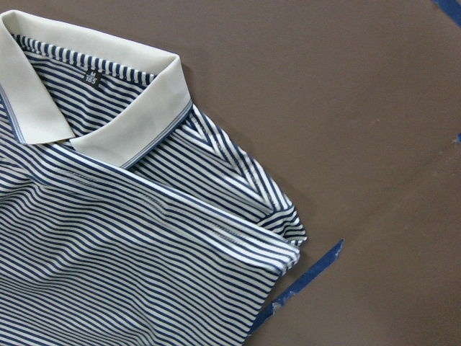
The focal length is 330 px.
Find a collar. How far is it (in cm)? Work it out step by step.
Position in the image: (120, 142)
Edges: (74, 146), (102, 32)
Size in the image = √((102 - 74)² + (146 - 32)²) = 117 px
Physical size ≈ 9.6 cm
Depth = focal length × physical size / size in the image = 330 × 9.6 / 117 = 27.1 cm
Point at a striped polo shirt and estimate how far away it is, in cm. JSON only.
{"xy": [148, 233], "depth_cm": 29.8}
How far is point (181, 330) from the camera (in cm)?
31.6
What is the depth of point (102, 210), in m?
0.30
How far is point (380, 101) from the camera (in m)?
0.26
